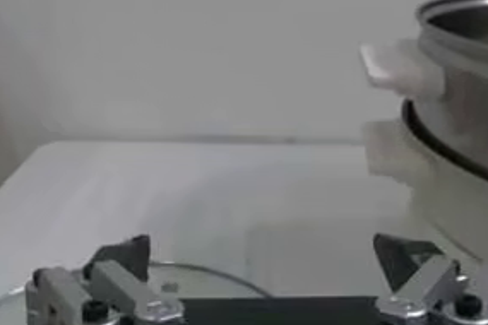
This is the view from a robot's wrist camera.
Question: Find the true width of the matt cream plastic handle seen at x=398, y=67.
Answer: 46mm

